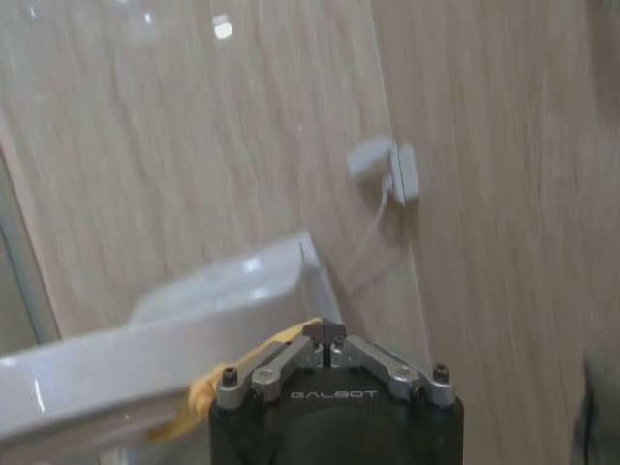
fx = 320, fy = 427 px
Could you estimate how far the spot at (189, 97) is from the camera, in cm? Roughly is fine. 81 cm
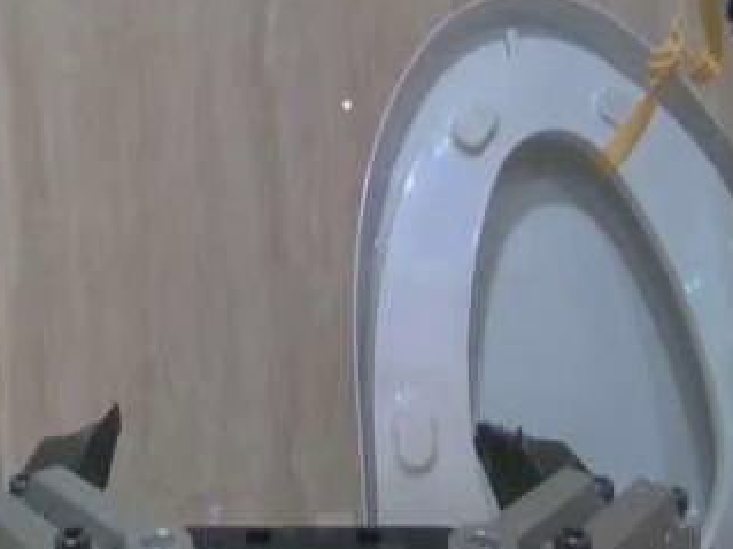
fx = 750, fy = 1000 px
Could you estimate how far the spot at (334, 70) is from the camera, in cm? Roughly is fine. 92 cm
